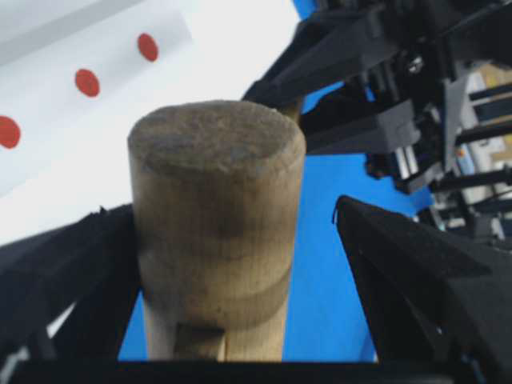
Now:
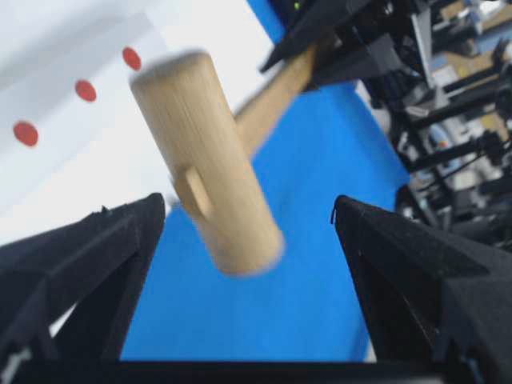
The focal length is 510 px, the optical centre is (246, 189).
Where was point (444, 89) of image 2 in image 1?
[470, 96]
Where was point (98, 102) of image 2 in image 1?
[100, 100]
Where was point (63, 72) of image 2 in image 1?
[62, 58]
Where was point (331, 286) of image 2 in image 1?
[336, 318]
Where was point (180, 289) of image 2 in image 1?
hidden
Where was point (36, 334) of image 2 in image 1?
on the gripper
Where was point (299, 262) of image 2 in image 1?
[305, 291]
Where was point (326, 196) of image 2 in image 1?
hidden
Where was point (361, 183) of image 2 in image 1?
[381, 203]
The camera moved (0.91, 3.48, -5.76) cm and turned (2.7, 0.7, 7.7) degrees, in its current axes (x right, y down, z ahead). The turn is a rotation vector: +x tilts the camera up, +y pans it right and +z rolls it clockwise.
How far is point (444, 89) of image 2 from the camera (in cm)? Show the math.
In image 1: (470, 96)
Lens distortion: small
Without the rotation = (470, 96) rotated by (-2.7, -0.7, -7.7) degrees = (448, 93)
Disparity in x = 448 - 444 = 4 px, too small to triangulate
Depth: about 340.0 cm
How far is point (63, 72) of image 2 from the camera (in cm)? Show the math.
In image 1: (62, 58)
Lens distortion: small
Without the rotation = (62, 58) rotated by (-2.7, -0.7, -7.7) degrees = (43, 109)
Disparity in y = 109 - 72 = 37 px
Pixels from centre = 109 - 189 = -80 px
Depth = (focal length * move down - pixels from centre * move ahead) / disparity = (510 * 3.48 - (-80) * (-5.76)) / 37 = (1774.8 - 460.8) / 37 = 1314 / 37 = 35.5 cm
